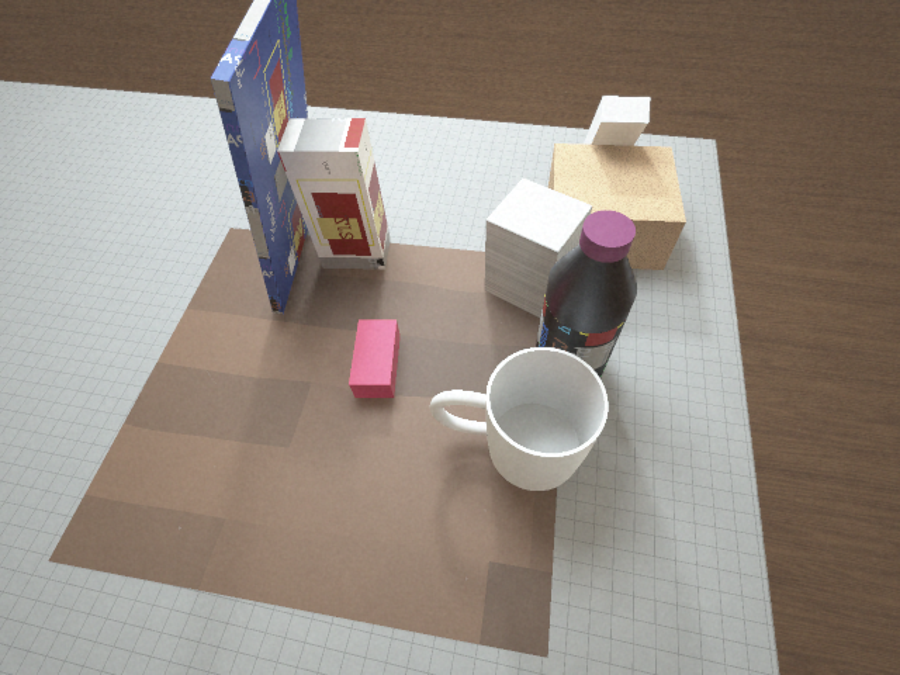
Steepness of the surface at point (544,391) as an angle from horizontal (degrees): 87
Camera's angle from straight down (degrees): 33
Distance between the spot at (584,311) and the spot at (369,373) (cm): 18.4
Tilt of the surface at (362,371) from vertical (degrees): 90
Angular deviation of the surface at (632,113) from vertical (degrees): 59
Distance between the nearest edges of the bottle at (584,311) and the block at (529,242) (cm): 2.3
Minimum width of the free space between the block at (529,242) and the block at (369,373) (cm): 9.3
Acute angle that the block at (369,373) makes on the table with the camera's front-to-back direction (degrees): 6
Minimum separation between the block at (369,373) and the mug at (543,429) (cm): 4.9
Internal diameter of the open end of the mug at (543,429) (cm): 7.4
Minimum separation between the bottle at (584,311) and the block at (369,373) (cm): 11.8
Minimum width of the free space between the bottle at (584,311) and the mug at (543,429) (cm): 0.9
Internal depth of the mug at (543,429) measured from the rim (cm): 7.9
